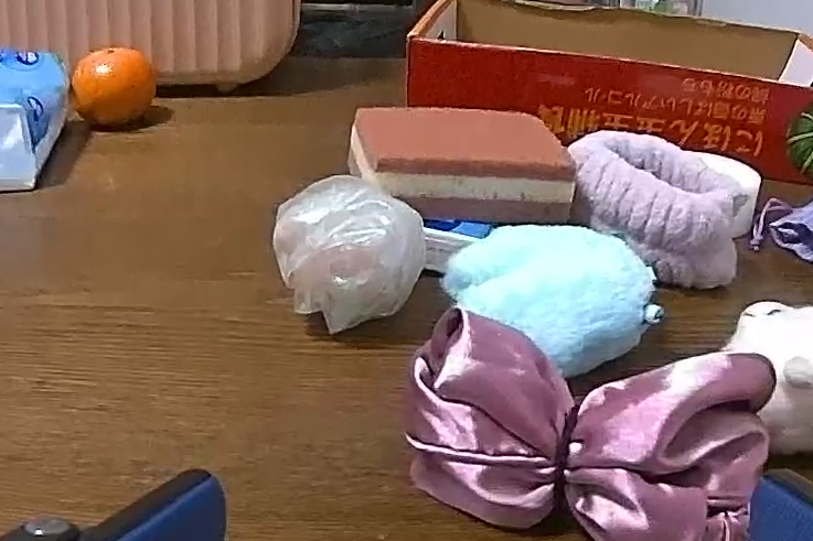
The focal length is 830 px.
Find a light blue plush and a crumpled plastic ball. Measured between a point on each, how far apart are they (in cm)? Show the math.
Light blue plush: pixel (549, 294), depth ≈ 31.4 cm
Crumpled plastic ball: pixel (345, 250), depth ≈ 31.3 cm
Gap across the image ≈ 8.0 cm
Depth gap = 31.4 - 31.3 = 0.1 cm
Distance = √(gap across the image² + depth gap²) = √(8.0² + 0.1²) = 8.0 cm
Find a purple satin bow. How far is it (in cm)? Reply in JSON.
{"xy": [582, 432], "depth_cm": 23.2}
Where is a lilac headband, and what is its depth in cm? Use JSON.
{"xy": [660, 201], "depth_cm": 37.0}
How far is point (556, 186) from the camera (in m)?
0.386
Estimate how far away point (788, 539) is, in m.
0.123
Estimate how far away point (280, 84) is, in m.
0.646
